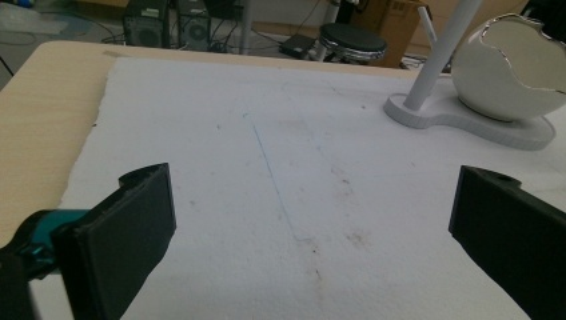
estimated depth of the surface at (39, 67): 31.8 cm
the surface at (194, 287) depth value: 15.3 cm
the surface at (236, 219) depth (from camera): 19.2 cm
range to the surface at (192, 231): 17.8 cm
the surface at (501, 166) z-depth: 31.6 cm
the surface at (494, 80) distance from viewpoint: 32.6 cm
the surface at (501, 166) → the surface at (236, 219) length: 29.9 cm
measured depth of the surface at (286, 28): 231.3 cm
